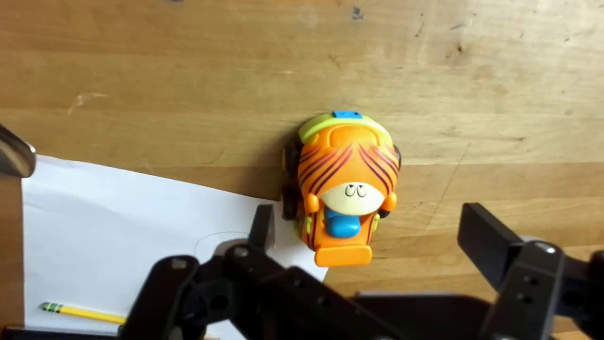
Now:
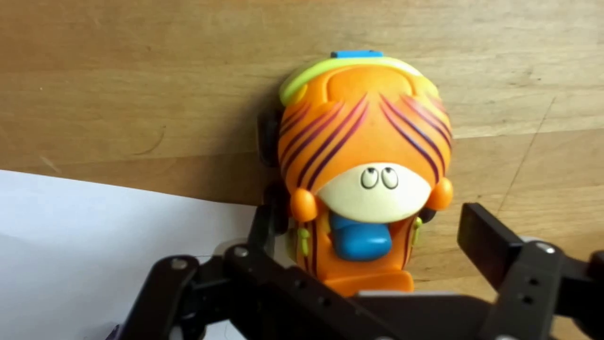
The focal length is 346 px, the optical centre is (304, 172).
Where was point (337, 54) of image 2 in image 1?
[336, 114]
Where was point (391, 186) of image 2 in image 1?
[362, 195]
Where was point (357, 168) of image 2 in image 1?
[343, 184]
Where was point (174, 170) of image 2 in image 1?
[225, 175]
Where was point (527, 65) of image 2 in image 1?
[452, 123]
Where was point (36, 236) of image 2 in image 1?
[129, 212]
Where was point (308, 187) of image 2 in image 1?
[315, 193]
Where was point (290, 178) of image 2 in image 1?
[305, 187]
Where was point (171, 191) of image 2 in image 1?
[222, 187]
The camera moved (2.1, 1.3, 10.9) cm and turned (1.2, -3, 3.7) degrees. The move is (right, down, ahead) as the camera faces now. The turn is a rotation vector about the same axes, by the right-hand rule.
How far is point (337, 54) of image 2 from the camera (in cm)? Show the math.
In image 1: (336, 114)
Lens distortion: small
Without the rotation = (336, 114) rotated by (-1.2, 3, -3.7) degrees = (351, 119)
Shift in y = 119 - 54 = 65 px
Pixels from centre = 119 - 172 = -53 px
Depth = (focal length * move down - pixels from centre * move ahead) / shift = (346 * 1.3 - (-53) * 10.9) / 65 = (449.8 - (-577.7)) / 65 = 1027.5 / 65 = 15.8 cm
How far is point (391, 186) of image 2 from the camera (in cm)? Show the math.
In image 1: (362, 195)
Lens distortion: small
Without the rotation = (362, 195) rotated by (-1.2, 3, -3.7) degrees = (383, 198)
Shift in y = 198 - 186 = 12 px
Pixels from centre = 198 - 172 = 26 px
Depth = (focal length * move down - pixels from centre * move ahead) / shift = (346 * 1.3 - 26 * 10.9) / 12 = (449.8 - 283.4) / 12 = 166.4 / 12 = 13.9 cm
